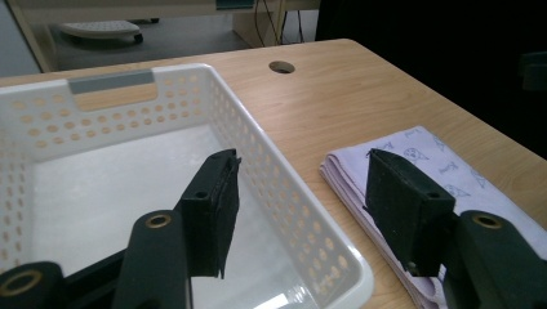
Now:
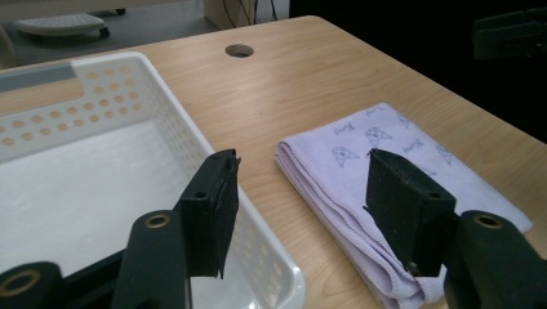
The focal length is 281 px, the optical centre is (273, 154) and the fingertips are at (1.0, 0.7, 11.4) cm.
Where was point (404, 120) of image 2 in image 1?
[440, 143]
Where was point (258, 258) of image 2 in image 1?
[319, 252]
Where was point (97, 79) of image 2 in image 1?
[170, 85]
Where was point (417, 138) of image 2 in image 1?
[452, 161]
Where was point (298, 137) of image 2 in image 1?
[344, 151]
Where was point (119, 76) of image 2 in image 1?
[188, 83]
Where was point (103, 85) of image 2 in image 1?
[174, 91]
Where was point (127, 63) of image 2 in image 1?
[197, 73]
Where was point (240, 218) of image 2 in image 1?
[303, 215]
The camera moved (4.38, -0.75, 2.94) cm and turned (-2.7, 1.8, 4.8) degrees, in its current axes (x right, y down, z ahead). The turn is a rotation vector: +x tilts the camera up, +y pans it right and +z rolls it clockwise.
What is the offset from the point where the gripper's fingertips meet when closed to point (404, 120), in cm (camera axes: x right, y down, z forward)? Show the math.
Same point in image 1: (440, 143)
Lens distortion: small
Without the rotation = (440, 143) rotated by (2.7, -1.8, -4.8) degrees = (427, 117)
Disparity in x = 427 - 404 = 23 px
Pixels from centre = 427 - 273 = 154 px
Depth = (focal length * move right - pixels from centre * move ahead) / disparity = (281 * 4.38 - 154 * 2.94) / 23 = (1230.78 - 452.76) / 23 = 778.02 / 23 = 33.8 cm
Right of the camera = (x - centre x) * depth / focal length = (404 - 273) * 33.8 / 281 = 15.8 cm
Down from the camera = (y - centre y) * depth / focal length = (120 - 154) * 33.8 / 281 = -4.1 cm
Offset = (right, down, depth) - fingertips = (15.8, -4.1, 33.8) - (1.0, 0.7, 11.4) = (14.8, -4.8, 22.4) cm
Between the fingers? no
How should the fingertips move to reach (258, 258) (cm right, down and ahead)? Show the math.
Same point in image 1: (319, 252)
Lens distortion: small
Without the rotation = (319, 252) rotated by (2.7, -1.8, -4.8) degrees = (317, 233)
Disparity in x = 317 - 258 = 59 px
Pixels from centre = 317 - 273 = 44 px
Depth = (focal length * move right - pixels from centre * move ahead) / disparity = (281 * 4.38 - 44 * 2.94) / 59 = (1230.78 - 129.36) / 59 = 1101.42 / 59 = 18.7 cm
Right of the camera = (x - centre x) * depth / focal length = (258 - 273) * 18.7 / 281 = -1.0 cm
Down from the camera = (y - centre y) * depth / focal length = (258 - 154) * 18.7 / 281 = 6.9 cm
Offset = (right, down, depth) - fingertips = (-1.0, 6.9, 18.7) - (1.0, 0.7, 11.4) = (-2.0, 6.2, 7.3) cm
Between the fingers? no
